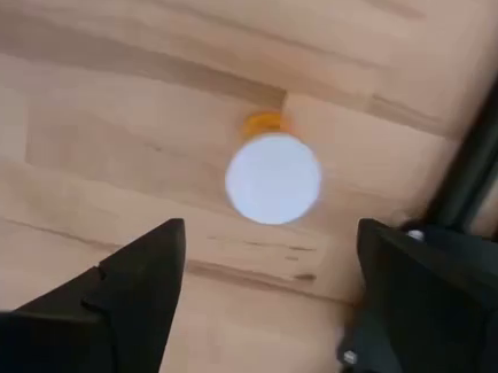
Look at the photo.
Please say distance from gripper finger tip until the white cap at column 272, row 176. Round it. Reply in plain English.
The gap between the jaw tips and the white cap at column 272, row 176 is about 7 cm.

